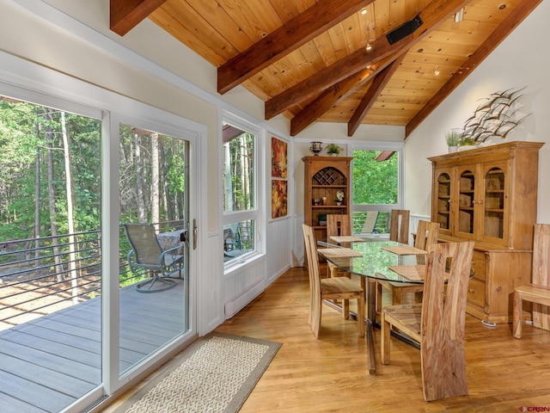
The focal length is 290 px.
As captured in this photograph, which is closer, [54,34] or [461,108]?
[54,34]

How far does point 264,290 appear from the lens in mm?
3975

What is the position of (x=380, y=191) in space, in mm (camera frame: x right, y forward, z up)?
(1972, 5422, 282)

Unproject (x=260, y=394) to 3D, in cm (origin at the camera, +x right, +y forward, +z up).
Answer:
(-9, 193, -125)

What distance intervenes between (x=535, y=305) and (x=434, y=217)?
1.54 metres

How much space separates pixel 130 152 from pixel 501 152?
3.53m

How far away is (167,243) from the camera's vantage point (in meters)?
2.42

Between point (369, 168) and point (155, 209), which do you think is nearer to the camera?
point (155, 209)

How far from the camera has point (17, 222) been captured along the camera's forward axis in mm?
1441

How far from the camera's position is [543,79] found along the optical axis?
10.0ft

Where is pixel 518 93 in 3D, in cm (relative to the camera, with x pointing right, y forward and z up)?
(278, 330, 129)

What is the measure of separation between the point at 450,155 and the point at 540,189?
0.99 m

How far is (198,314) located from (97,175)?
152 centimetres

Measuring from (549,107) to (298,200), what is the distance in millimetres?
3443

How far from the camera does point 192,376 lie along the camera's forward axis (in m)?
2.10

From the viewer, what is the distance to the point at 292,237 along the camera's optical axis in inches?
204

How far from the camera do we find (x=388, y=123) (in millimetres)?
5273

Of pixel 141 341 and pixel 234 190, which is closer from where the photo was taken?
pixel 141 341

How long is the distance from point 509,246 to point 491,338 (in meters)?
0.94

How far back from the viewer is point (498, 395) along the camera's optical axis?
74.9 inches

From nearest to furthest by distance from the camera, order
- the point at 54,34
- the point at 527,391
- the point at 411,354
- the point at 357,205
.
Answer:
the point at 54,34 → the point at 527,391 → the point at 411,354 → the point at 357,205

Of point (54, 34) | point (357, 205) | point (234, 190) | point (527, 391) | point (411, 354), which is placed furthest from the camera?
point (357, 205)

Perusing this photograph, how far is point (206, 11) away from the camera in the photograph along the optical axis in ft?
7.00
